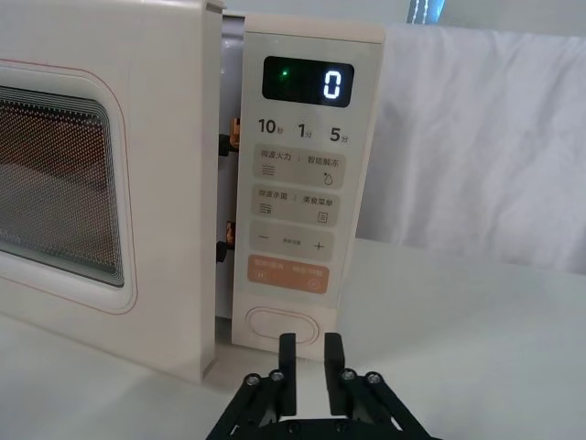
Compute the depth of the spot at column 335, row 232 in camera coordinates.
24.5cm
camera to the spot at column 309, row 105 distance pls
21.8cm
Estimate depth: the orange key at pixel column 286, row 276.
26.3cm
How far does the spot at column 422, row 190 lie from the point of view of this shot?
59.0cm
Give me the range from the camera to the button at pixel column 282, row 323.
28.0cm
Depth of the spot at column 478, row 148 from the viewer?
55.1cm
